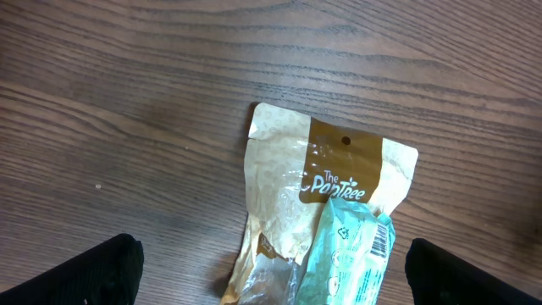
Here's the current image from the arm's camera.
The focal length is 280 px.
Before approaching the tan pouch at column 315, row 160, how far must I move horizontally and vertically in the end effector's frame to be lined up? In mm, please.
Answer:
32mm right, 21mm down
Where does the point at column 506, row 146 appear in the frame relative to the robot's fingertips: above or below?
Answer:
above
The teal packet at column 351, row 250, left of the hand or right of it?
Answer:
right
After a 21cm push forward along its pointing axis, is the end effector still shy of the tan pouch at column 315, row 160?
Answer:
no
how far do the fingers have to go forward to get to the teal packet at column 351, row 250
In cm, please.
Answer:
approximately 7.8cm
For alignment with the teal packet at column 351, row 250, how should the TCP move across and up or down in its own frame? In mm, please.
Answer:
58mm right, 79mm down
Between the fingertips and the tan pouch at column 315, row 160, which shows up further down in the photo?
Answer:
the fingertips
